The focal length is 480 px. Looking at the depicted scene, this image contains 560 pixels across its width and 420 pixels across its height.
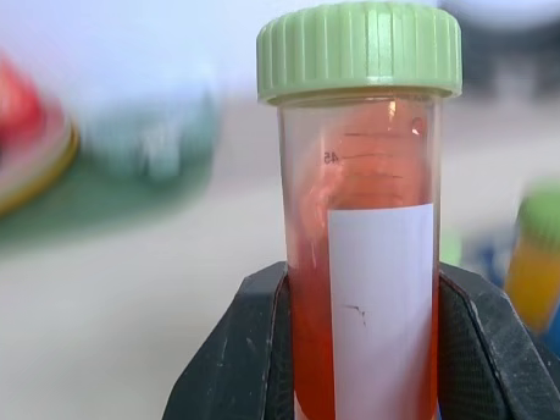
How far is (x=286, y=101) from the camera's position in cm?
7.7

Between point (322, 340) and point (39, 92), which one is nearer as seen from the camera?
point (322, 340)

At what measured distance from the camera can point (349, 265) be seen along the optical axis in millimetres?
75

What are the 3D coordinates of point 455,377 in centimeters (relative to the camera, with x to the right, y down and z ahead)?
(2.8, 2.7, 7.4)

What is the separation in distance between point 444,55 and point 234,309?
0.051m

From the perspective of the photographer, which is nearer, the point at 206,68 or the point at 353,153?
the point at 353,153

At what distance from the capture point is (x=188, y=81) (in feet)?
1.843

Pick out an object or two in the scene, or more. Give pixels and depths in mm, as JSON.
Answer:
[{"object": "tube", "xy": [364, 308], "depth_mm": 75}]

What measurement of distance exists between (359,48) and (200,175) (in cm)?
41.2

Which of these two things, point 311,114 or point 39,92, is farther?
point 39,92

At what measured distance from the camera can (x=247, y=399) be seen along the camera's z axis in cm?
5.9

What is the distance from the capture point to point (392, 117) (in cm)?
7.3

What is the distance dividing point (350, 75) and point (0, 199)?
44.7 cm

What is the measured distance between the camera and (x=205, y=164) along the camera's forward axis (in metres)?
0.486

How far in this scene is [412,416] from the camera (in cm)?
7.9

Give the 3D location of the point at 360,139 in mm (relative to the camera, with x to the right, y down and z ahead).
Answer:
(12, -11, 74)

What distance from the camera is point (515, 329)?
6.7 cm

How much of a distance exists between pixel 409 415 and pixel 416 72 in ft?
0.182
